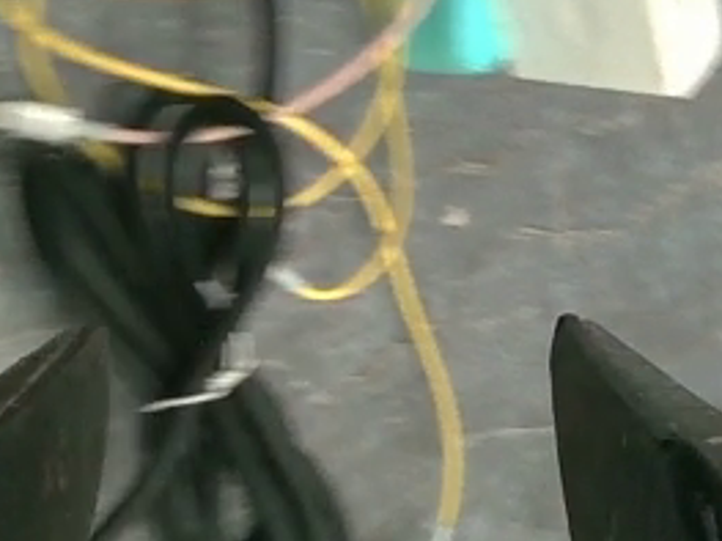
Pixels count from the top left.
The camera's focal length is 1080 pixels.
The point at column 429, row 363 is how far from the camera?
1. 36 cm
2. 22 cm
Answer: 1
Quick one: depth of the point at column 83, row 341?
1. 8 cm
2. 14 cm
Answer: 2
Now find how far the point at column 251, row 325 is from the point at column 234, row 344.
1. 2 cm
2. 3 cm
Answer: 2
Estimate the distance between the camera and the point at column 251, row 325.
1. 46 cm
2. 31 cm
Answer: 2
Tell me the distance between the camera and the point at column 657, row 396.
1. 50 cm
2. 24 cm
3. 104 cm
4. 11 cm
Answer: 4
